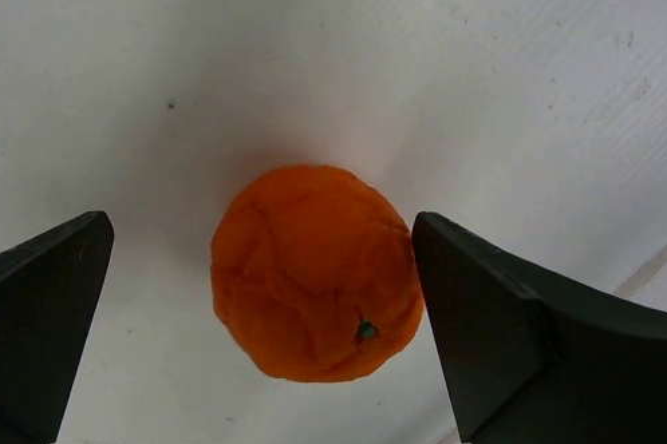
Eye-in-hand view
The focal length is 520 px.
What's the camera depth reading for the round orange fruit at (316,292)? Roughly 13.8 cm
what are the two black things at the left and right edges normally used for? gripping and picking things up
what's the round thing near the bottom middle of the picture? an orange fruit, like a mandarin
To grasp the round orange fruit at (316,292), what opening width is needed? Roughly 5.8 cm
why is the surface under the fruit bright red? it isn't red, it's whitish
